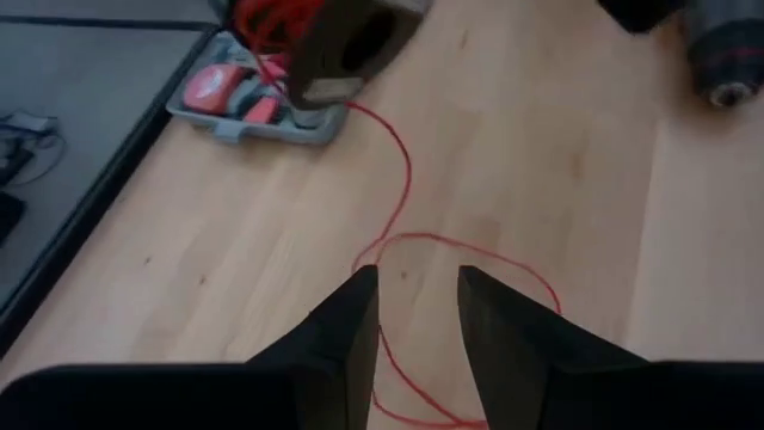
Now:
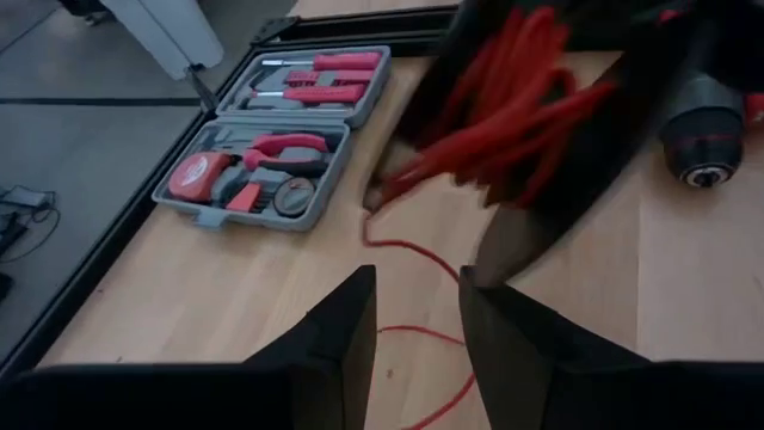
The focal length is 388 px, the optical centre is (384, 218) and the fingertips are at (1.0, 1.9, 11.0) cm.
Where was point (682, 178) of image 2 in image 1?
[705, 97]
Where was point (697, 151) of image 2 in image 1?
[724, 68]
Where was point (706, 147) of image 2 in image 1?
[733, 64]
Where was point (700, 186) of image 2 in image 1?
[723, 106]
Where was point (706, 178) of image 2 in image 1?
[730, 97]
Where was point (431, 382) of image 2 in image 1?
[443, 287]
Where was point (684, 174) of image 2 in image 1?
[708, 93]
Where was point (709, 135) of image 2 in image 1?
[739, 50]
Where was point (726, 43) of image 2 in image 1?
out of view
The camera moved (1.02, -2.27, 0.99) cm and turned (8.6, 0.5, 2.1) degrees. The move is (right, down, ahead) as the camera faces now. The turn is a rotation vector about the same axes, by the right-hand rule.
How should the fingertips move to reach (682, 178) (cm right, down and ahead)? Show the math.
In image 1: (705, 97)
Lens distortion: small
Corrected for the turn = (705, 97) rotated by (-8.6, -0.5, -2.1) degrees = (685, 148)
Shift in y = 148 - 178 = -30 px
Pixels from centre = 148 - 218 = -70 px
Depth = (focal length × move down - pixels from centre × move ahead) / shift = (388 × (-2.27) - (-70) × 0.99) / (-30) = (-880.76 - (-69.3)) / (-30) = -811.46 / (-30) = 27.0 cm
Right of the camera ≈ 21.0 cm
Down from the camera ≈ -2.8 cm
Offset = (right, down, depth) - fingertips = (21.0, -2.8, 27.0) - (1.0, 1.9, 11.0) = (20.0, -4.7, 16.0) cm
Between the fingers? no
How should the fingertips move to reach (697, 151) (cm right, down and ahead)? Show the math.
In image 1: (724, 68)
Lens distortion: small
Corrected for the turn = (724, 68) rotated by (-8.6, -0.5, -2.1) degrees = (698, 121)
Shift in y = 121 - 151 = -30 px
Pixels from centre = 121 - 218 = -97 px
Depth = (focal length × move down - pixels from centre × move ahead) / shift = (388 × (-2.27) - (-97) × 0.99) / (-30) = (-880.76 - (-96.03)) / (-30) = -784.73 / (-30) = 26.2 cm
Right of the camera ≈ 21.5 cm
Down from the camera ≈ -4.6 cm
Offset = (right, down, depth) - fingertips = (21.5, -4.6, 26.2) - (1.0, 1.9, 11.0) = (20.5, -6.5, 15.2) cm
Between the fingers? no
